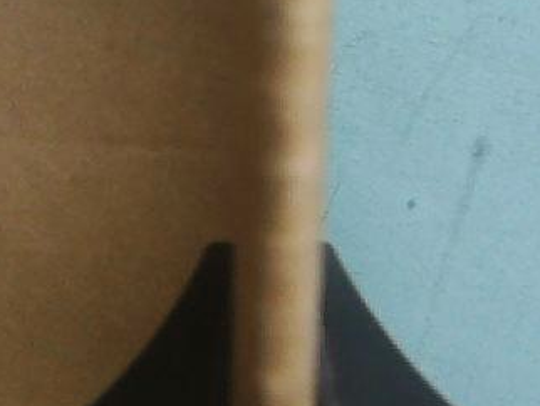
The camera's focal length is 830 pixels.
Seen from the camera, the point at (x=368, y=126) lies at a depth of 13.9 inches.
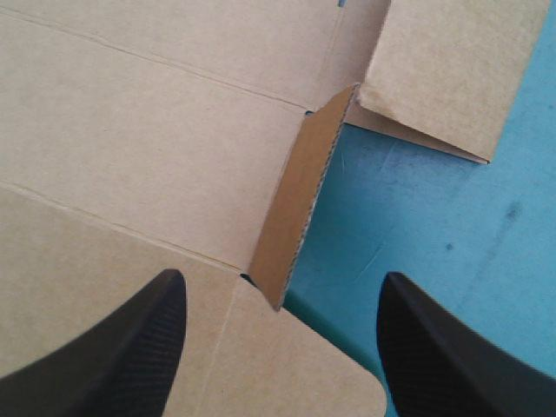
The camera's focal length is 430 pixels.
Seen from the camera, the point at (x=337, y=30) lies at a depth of 9.8 inches.
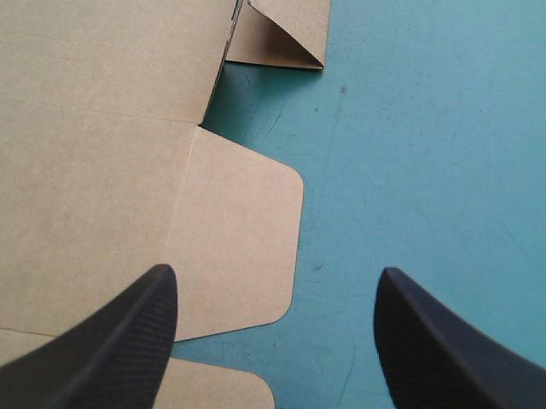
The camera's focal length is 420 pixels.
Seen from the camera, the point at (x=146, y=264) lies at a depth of 12.4 inches.
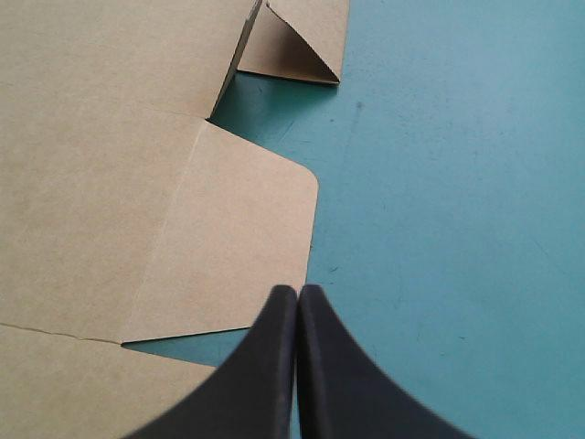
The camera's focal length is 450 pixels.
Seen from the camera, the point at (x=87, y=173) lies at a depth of 13.0 inches.
